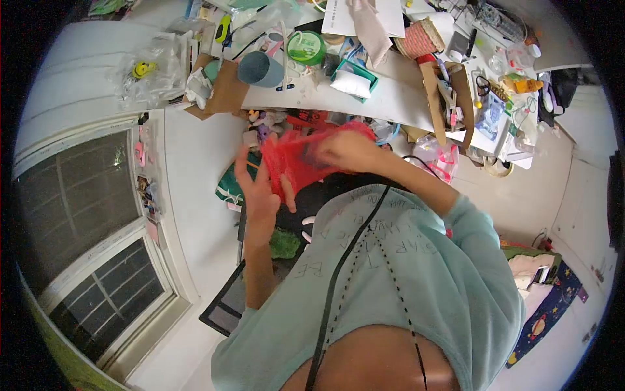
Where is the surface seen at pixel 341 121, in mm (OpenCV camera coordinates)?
(122, -390, 931)

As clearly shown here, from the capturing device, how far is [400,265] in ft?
0.674

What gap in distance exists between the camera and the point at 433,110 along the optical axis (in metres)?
0.338

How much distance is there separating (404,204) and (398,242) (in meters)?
0.182

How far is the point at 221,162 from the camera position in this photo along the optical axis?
0.937 metres

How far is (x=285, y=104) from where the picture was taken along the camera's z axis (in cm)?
52.8

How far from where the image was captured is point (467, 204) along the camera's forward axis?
26.5cm

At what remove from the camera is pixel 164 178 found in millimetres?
662

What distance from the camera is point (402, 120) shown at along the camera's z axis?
47.0 centimetres

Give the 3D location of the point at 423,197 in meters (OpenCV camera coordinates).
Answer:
(0.180, -0.006, 0.305)

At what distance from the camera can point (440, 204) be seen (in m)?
0.296

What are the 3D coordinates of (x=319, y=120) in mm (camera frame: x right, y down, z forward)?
(14, -423, 994)

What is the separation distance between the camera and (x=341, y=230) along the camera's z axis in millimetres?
322
